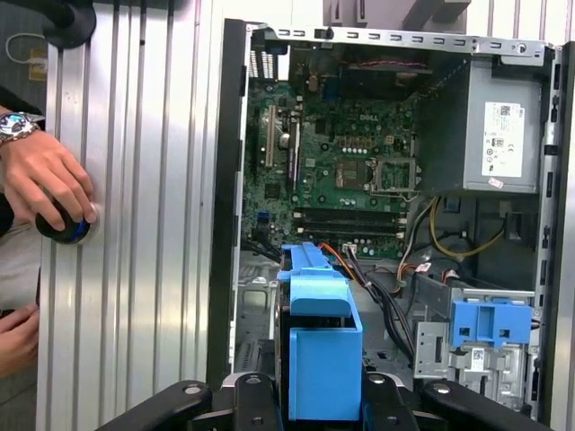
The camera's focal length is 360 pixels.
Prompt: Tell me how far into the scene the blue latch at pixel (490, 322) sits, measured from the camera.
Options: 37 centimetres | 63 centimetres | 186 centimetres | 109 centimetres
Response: 37 centimetres

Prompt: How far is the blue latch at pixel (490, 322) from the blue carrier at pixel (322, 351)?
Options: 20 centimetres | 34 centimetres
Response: 34 centimetres

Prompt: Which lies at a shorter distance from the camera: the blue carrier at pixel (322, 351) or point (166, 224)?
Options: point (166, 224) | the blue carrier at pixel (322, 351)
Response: the blue carrier at pixel (322, 351)

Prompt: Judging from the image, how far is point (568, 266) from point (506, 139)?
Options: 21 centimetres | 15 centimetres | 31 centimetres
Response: 15 centimetres

